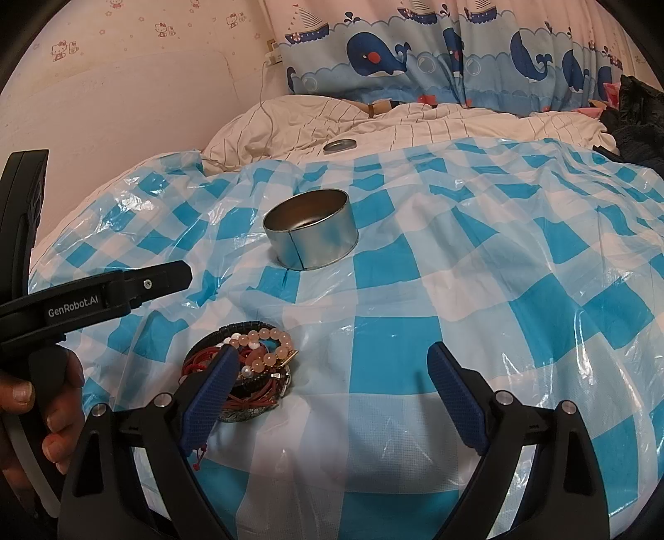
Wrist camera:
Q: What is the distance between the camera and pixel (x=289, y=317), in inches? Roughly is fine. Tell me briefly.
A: The distance from the camera to pixel (x=289, y=317) is 7in.
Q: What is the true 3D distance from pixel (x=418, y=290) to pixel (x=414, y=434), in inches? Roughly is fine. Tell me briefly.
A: The vector from pixel (x=418, y=290) to pixel (x=414, y=434) has a length of 5in.
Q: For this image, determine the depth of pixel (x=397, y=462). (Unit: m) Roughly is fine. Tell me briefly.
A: Looking through the camera, pixel (x=397, y=462) is about 0.10m away.
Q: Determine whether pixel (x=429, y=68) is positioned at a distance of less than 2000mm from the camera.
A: Yes
